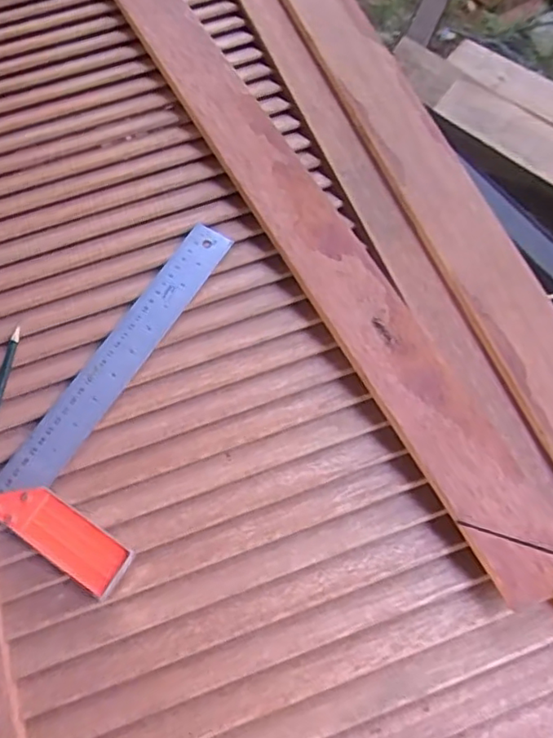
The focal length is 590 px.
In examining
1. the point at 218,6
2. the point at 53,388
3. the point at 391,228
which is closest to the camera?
the point at 53,388

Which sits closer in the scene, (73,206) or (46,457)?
(46,457)

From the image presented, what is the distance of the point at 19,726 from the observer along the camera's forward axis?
0.39m

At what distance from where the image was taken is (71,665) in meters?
0.41

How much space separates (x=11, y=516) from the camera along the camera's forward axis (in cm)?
42.2

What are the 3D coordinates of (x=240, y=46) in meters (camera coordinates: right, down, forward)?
(-0.039, -0.339, 0.601)

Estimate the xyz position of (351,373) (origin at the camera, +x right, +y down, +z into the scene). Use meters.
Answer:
(0.059, 0.003, 0.494)

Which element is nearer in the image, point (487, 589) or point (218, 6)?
point (487, 589)

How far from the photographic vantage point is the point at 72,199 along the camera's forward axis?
1.789ft

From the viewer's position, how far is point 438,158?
53.1 cm

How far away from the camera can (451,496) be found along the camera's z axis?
447 millimetres

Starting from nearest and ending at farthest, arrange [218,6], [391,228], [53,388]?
[53,388] < [391,228] < [218,6]

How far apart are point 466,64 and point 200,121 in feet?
5.26

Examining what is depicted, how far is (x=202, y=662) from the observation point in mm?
417

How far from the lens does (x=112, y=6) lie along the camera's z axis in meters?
0.59

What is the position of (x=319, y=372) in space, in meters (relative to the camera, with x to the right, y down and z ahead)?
(0.034, 0.002, 0.496)

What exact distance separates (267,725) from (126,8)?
651 millimetres

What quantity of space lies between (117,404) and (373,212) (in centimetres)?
28.1

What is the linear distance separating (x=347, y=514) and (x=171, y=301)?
0.23 metres

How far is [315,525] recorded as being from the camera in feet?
1.49

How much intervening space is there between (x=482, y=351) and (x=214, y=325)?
0.721 feet

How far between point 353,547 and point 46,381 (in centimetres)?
27.6
